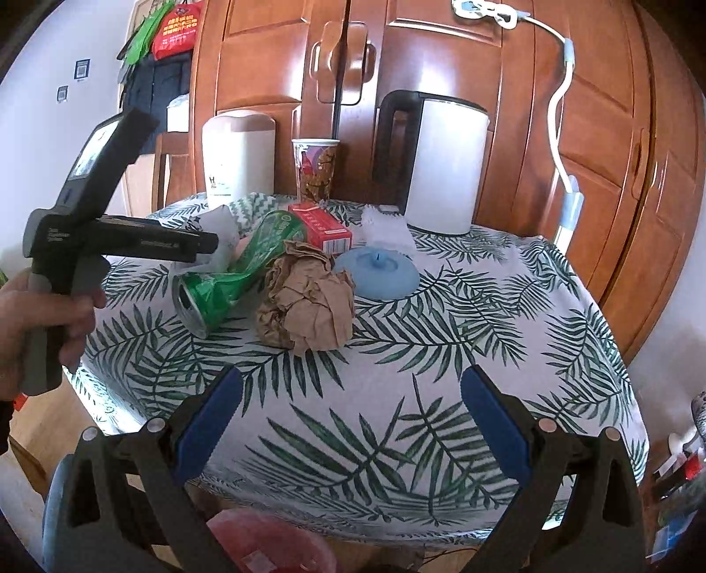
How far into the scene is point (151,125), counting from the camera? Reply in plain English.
The distance between the lens and point (151,125) is 12.3 cm.

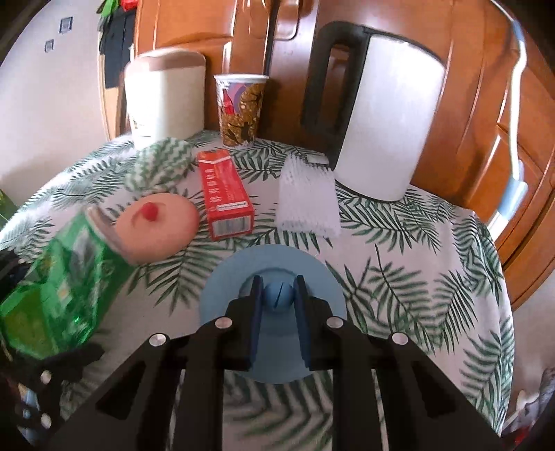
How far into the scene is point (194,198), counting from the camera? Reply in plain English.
The distance between the lens and point (194,198) is 24.0 cm.

